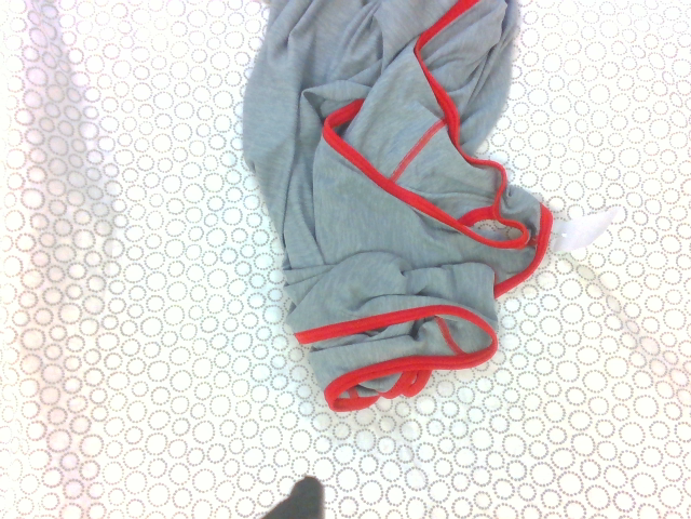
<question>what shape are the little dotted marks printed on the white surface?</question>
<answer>small circles</answer>
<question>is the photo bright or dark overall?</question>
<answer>very bright, a bit washed out</answer>
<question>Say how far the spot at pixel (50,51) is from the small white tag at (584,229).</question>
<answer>roughly 43.2cm</answer>
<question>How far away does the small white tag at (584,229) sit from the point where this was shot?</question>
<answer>roughly 48.2cm</answer>
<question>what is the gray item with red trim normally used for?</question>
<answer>wearing as clothing</answer>
